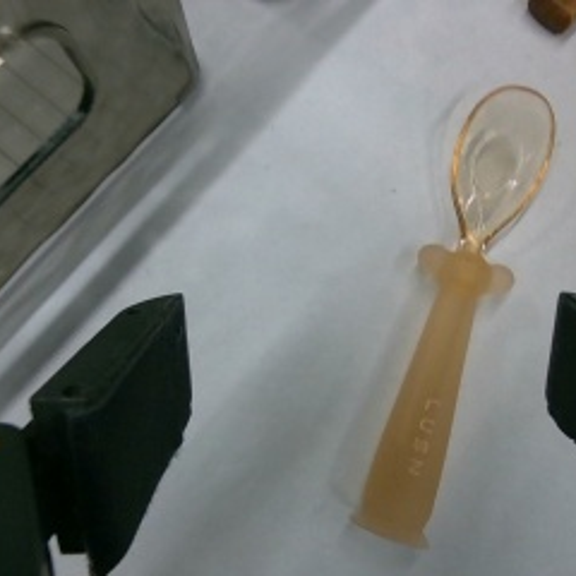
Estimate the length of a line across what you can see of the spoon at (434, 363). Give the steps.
True span ≈ 14.2 cm
Edge pixels: (378, 534), (525, 88)
Span in the image = √((525 - 378)² + (534 - 88)²) = 470 px
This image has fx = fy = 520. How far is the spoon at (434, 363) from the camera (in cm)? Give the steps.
Depth = focal length · true span / span in the image = 520 · 14.2 / 470 = 15.7 cm
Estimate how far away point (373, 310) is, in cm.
15.3
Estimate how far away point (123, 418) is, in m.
0.070
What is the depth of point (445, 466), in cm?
14.6
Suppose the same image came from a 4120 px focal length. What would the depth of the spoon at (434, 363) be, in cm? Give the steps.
Depth = focal length · true span / span in the image = 4120 · 14.2 / 470 = 124.5 cm
